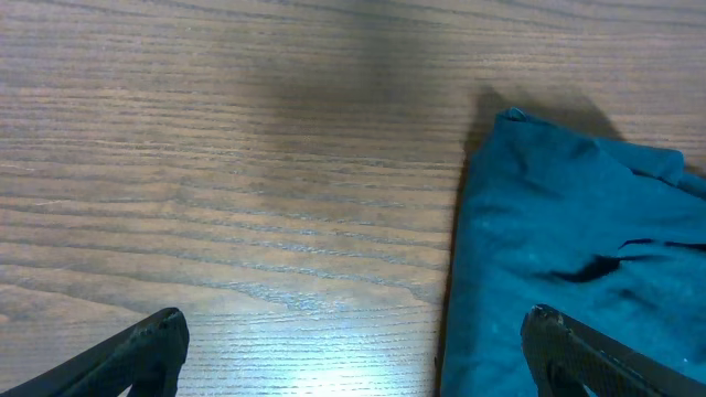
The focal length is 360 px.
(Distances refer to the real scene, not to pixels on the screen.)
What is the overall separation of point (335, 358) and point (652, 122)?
11.04 inches

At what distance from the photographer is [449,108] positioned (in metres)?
0.25

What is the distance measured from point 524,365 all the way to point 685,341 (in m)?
0.11

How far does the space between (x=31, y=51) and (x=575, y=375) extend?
12.61 inches

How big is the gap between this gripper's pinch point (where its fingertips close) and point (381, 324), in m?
0.14

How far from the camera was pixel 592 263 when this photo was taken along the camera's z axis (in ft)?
0.71

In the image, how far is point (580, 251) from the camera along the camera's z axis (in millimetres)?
213

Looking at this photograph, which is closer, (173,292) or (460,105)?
(173,292)

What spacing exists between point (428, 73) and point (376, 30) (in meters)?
0.05

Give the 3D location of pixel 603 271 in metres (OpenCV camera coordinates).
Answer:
(0.153, 0.045, 0.219)

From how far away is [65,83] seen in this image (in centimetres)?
22.5

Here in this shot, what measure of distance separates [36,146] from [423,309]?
26.4 cm

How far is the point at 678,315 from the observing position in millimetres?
213

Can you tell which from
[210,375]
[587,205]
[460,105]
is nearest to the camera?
[587,205]

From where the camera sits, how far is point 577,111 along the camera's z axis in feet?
0.84

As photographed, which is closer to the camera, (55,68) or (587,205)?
(587,205)

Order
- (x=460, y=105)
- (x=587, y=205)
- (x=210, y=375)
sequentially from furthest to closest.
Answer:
(x=460, y=105) → (x=210, y=375) → (x=587, y=205)

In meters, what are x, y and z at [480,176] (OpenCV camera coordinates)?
(0.076, -0.013, 0.219)

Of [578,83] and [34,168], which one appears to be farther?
[578,83]

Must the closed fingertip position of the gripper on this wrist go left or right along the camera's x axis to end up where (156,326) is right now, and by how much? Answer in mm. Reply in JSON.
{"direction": "left", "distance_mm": 45}

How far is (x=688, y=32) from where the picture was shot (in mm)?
268

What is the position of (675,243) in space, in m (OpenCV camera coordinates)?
(0.191, 0.026, 0.211)

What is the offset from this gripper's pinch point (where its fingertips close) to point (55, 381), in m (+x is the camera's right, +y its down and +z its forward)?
(-0.049, -0.003, -0.036)

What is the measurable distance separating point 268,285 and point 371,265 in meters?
0.07

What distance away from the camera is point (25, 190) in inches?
8.57

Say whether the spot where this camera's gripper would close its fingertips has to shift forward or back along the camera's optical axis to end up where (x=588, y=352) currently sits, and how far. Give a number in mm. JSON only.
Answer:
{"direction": "back", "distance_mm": 26}

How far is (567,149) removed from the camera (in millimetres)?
178
